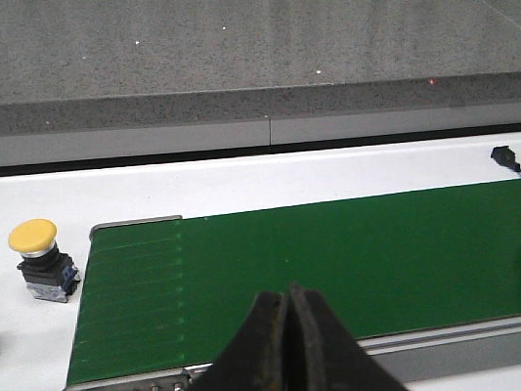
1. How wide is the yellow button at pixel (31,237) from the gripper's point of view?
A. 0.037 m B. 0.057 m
A
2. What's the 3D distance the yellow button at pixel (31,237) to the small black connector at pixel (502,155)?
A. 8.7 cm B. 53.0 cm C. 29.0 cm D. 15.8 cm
B
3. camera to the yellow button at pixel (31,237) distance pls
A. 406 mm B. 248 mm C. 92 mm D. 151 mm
A
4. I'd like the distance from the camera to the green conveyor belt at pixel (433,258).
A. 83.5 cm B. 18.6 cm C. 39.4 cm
C
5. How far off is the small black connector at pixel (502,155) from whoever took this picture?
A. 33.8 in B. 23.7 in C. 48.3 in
B
